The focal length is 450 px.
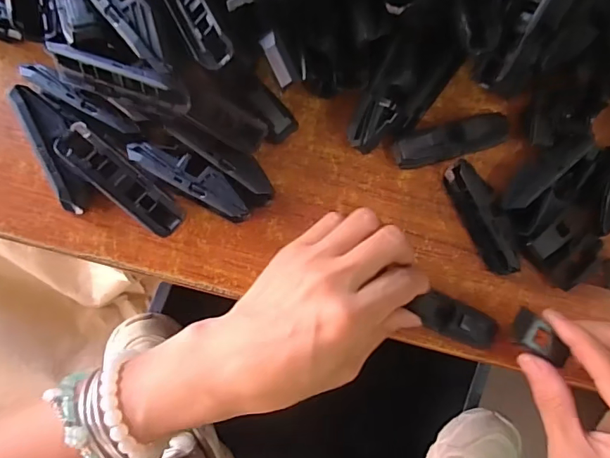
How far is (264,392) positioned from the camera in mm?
219

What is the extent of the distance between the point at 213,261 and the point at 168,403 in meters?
0.08

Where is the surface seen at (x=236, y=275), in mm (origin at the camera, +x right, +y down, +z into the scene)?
(-38, 27, 272)

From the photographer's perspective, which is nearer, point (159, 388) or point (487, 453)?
point (159, 388)

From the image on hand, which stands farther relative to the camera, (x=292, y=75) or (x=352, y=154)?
(x=352, y=154)

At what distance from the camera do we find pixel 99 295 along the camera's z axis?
771 millimetres

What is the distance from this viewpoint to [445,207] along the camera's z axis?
10.95 inches

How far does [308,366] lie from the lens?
211 millimetres

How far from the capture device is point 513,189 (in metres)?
0.27

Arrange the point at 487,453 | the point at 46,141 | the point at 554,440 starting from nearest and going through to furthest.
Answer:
the point at 554,440, the point at 46,141, the point at 487,453

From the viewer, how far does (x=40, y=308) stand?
814mm

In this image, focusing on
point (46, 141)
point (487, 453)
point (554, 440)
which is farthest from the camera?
point (487, 453)

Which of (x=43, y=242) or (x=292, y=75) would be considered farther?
(x=43, y=242)

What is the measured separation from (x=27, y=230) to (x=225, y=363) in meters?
0.14

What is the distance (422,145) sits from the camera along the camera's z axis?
264mm

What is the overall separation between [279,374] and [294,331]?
0.02 metres

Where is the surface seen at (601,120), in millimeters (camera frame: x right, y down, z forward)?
(197, -72, 282)

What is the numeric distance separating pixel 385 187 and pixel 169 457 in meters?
0.33

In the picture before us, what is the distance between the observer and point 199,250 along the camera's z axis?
273mm

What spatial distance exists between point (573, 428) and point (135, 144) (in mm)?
277

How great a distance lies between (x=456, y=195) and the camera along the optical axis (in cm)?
27.6

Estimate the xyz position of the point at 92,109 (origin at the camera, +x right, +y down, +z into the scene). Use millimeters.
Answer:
(-113, -64, 261)

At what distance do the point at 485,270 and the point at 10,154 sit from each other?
0.29 meters
